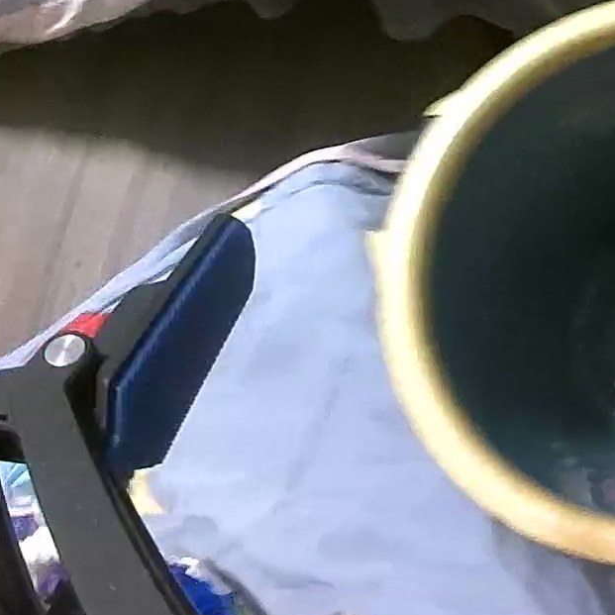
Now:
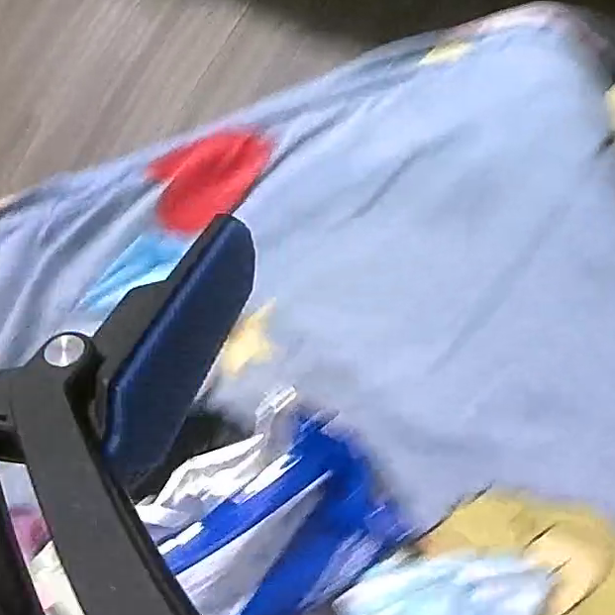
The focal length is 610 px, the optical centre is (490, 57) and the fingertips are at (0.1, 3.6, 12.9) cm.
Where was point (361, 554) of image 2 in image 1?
out of view
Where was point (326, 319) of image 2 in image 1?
[189, 476]
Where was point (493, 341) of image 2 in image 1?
[315, 488]
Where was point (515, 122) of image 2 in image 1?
[300, 278]
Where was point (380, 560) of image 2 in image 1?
out of view
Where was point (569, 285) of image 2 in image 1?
[368, 433]
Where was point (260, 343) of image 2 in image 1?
[148, 498]
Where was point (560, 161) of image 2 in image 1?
[342, 312]
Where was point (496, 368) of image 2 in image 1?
[322, 513]
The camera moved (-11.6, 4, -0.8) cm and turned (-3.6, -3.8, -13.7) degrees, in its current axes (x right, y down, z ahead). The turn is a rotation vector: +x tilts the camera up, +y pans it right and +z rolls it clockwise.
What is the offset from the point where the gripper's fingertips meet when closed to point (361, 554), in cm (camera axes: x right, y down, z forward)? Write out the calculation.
Match in image 1: out of view, so can't triangulate
Estimated depth ≈ 19.9 cm
Right of the camera ≈ -5.7 cm
Down from the camera ≈ 22.1 cm
Offset = (right, down, depth) − fingertips = (-5.7, 22.1, 19.9) − (0.1, 3.6, 12.9) = (-5.8, 18.5, 7.0) cm
Between the fingers? no
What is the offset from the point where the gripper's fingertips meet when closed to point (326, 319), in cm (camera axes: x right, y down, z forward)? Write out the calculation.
Match in image 1: (189, 476)
Lens distortion: too large to triangulate
Estimated depth ≈ 28.0 cm
Right of the camera ≈ -8.3 cm
Down from the camera ≈ 13.2 cm
Offset = (right, down, depth) − fingertips = (-8.3, 13.2, 28.0) − (0.1, 3.6, 12.9) = (-8.4, 9.6, 15.1) cm
Between the fingers? no
